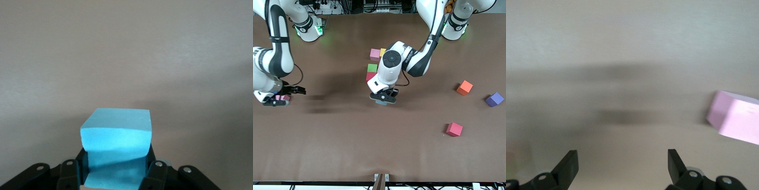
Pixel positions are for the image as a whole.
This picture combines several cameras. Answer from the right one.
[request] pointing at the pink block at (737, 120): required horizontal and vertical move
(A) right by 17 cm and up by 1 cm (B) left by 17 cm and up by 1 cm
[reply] (A)
